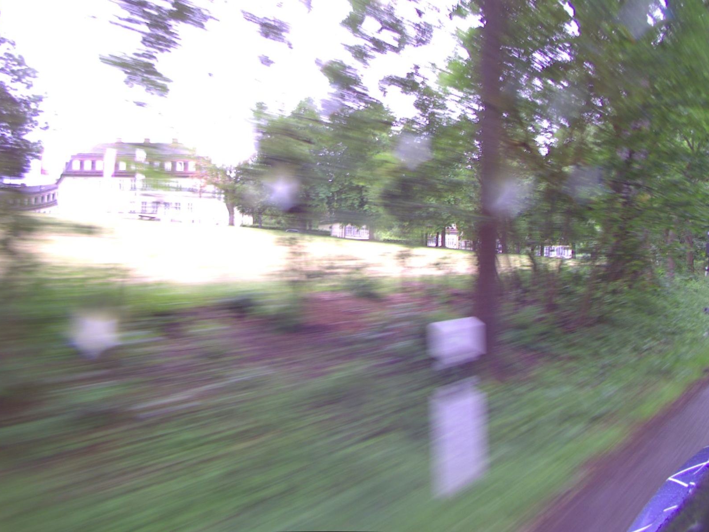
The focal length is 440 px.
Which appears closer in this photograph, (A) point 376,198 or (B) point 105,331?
(B) point 105,331

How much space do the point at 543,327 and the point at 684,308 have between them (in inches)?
295

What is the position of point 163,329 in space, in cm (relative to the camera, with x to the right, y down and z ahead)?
(-250, 80, 563)

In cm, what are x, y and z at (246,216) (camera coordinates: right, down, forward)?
(-189, -83, 752)

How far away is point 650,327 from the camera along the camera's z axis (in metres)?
10.2

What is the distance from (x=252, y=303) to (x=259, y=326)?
2.10 feet

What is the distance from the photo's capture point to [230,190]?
23.5ft

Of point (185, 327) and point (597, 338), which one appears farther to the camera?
point (597, 338)

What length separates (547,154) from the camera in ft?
34.6

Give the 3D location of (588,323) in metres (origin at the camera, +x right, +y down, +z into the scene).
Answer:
(5.00, 1.18, 9.77)

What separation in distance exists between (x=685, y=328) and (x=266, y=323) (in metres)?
10.1

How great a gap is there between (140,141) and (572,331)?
822 cm

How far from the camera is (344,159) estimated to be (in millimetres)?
4485

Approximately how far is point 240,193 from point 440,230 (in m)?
4.41

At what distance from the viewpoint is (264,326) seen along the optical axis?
6260 mm

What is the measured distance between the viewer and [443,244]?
10.3 m

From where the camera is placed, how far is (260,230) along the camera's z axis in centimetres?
772

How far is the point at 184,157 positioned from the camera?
849 centimetres

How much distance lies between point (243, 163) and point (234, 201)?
66 cm

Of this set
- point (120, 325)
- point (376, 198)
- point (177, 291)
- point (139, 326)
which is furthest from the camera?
point (376, 198)

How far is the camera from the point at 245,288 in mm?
8179

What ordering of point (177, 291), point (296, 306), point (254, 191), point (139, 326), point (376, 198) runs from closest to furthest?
1. point (139, 326)
2. point (296, 306)
3. point (177, 291)
4. point (254, 191)
5. point (376, 198)

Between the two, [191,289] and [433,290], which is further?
[433,290]
